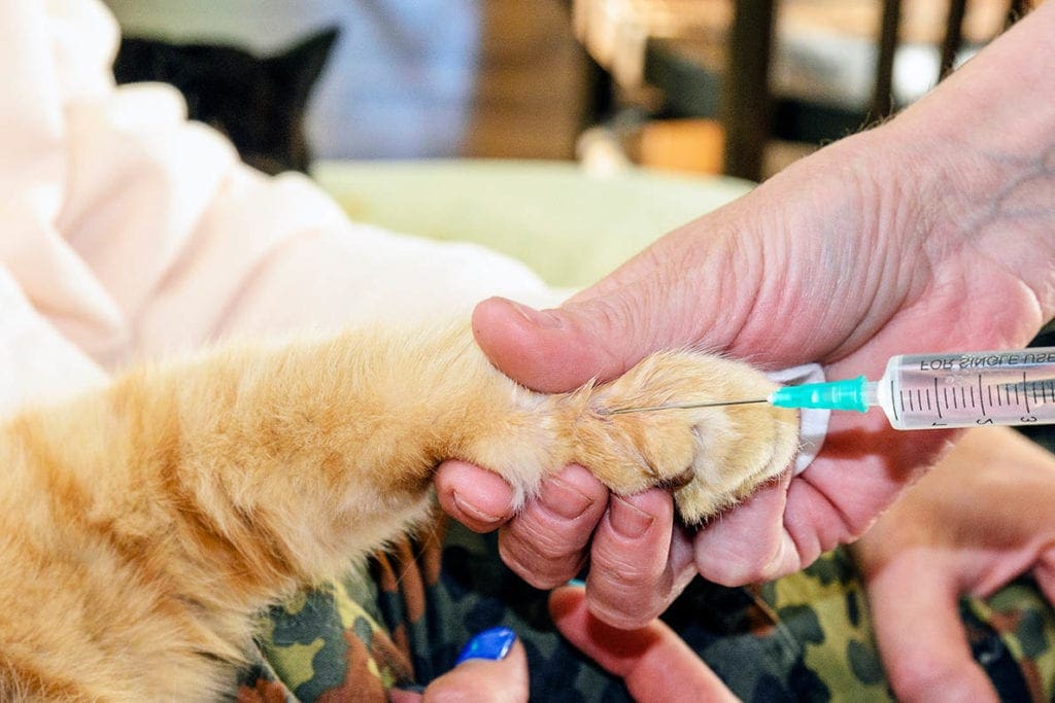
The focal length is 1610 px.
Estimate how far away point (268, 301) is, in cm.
45.2
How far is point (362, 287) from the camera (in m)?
0.438
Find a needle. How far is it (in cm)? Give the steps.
Position in the image: (682, 407)
Opposite edges: (598, 411), (768, 398)
Apparent size = sqrt((768 - 598)**2 + (411 - 398)**2) = 170 px
Actual size ~ 3.4 cm
Distance from the camera = focal length * actual size / apparent size = 1610 * 3.4 / 170 = 32.2 cm
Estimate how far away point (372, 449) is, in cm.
31.9
